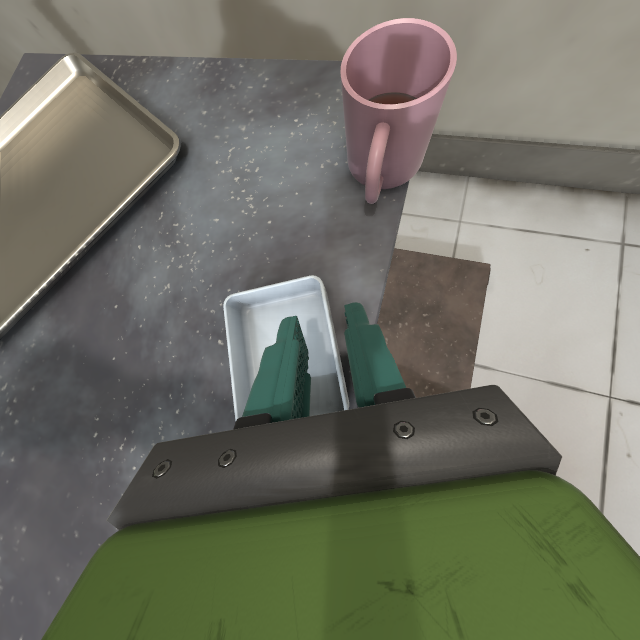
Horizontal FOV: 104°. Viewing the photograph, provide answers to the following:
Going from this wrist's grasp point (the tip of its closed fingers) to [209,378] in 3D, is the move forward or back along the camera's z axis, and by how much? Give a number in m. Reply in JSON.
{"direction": "forward", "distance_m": 0.090}

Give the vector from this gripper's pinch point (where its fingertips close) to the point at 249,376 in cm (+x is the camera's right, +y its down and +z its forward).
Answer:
(-6.9, 4.7, 7.8)

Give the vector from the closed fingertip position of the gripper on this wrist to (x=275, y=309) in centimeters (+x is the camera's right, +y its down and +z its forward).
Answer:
(-4.7, -1.6, 9.0)

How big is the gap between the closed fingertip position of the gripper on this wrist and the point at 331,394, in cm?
9.1

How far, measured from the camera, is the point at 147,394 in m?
0.250

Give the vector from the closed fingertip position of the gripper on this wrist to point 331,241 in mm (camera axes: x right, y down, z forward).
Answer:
(8, -85, 98)

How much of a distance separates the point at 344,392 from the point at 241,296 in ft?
0.397

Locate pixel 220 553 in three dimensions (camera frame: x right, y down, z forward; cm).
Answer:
(-1.8, 4.1, 4.4)

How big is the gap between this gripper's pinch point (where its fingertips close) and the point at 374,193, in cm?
12.9

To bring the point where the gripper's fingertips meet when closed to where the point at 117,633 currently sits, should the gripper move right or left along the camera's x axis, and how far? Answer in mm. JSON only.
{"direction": "left", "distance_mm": 34}

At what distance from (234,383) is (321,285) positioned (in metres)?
0.108

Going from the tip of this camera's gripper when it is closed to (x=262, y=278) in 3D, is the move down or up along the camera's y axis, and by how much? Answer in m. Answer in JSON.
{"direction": "up", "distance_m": 0.048}

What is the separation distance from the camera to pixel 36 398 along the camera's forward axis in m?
0.268

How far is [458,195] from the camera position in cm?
74.0

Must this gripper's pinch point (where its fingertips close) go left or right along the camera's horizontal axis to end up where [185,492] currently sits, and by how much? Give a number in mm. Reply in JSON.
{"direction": "left", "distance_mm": 34}

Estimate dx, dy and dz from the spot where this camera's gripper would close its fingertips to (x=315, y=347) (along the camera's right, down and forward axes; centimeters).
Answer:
(-0.8, 2.0, 7.7)

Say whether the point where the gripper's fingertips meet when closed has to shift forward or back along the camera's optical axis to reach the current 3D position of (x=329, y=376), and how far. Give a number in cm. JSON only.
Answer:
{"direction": "forward", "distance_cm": 7.0}

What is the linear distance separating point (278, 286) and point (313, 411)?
0.114 m

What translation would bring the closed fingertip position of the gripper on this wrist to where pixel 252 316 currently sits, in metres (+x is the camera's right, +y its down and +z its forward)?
(-0.070, -0.009, 0.092)

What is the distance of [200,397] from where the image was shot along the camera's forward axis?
0.241 m
